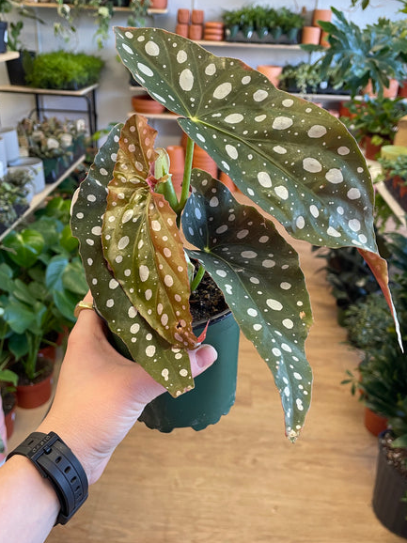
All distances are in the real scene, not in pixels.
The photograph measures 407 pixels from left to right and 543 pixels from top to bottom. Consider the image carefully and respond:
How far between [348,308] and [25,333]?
1.69 meters

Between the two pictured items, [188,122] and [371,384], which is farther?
[371,384]

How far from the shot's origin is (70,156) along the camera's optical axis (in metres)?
2.72

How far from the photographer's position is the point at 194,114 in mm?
581

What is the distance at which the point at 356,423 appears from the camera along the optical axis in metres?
2.10

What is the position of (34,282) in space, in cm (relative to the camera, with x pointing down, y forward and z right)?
(4, 199, -69)

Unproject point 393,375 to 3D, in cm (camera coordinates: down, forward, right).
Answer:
(33, 158, 61)

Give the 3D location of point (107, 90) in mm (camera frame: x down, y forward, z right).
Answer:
(-1709, 4505, -906)

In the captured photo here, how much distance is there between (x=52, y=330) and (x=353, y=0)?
2.09m

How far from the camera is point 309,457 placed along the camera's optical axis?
1.91m

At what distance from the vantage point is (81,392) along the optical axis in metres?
0.71

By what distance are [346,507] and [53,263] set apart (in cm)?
135

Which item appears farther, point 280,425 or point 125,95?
point 125,95

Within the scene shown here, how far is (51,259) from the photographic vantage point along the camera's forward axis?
188 cm

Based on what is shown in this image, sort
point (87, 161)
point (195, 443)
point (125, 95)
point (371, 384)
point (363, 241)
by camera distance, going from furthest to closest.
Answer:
point (125, 95) > point (87, 161) > point (195, 443) > point (371, 384) > point (363, 241)

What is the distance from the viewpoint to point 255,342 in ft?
1.76

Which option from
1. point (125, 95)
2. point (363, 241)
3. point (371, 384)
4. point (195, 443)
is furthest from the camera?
point (125, 95)

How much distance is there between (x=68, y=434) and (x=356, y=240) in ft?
1.60

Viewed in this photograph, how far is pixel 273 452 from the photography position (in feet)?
6.34

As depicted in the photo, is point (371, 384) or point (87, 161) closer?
point (371, 384)

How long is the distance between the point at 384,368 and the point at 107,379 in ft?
3.89

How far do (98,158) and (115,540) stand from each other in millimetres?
1378

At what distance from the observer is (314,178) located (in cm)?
53
